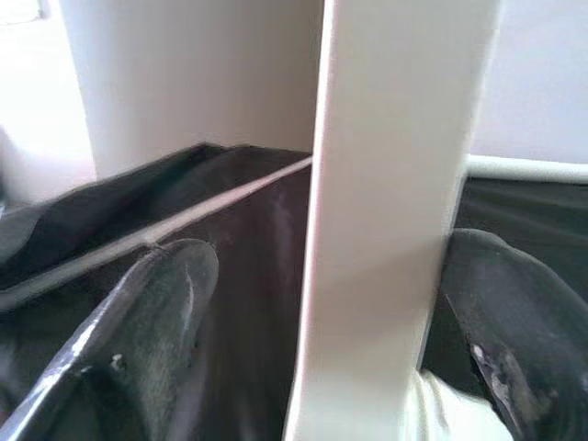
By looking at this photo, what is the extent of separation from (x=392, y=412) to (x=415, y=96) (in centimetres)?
8.7

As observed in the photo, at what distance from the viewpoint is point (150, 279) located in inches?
2.78

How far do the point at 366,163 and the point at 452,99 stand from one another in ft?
0.08

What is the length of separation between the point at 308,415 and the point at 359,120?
87 millimetres

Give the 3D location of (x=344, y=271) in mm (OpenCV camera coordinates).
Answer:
(13, 15, 96)

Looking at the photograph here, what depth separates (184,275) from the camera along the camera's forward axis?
0.263ft

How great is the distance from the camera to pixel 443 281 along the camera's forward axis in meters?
0.09

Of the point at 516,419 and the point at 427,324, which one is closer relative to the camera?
the point at 516,419

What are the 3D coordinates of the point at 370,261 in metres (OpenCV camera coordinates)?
(0.020, 0.013, 0.094)

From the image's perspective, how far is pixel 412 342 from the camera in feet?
0.32

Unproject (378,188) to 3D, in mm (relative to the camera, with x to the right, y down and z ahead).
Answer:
(20, -6, 89)

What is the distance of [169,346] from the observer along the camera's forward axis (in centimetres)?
6.9

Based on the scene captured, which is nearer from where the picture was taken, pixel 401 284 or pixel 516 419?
pixel 516 419

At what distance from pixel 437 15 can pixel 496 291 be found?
57mm

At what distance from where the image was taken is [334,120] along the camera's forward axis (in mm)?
85

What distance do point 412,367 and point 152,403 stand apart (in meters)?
0.07

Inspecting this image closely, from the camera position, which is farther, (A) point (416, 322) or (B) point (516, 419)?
(A) point (416, 322)

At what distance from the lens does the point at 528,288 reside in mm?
66

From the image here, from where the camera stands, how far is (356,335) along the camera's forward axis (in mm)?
101

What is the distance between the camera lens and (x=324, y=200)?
91 millimetres
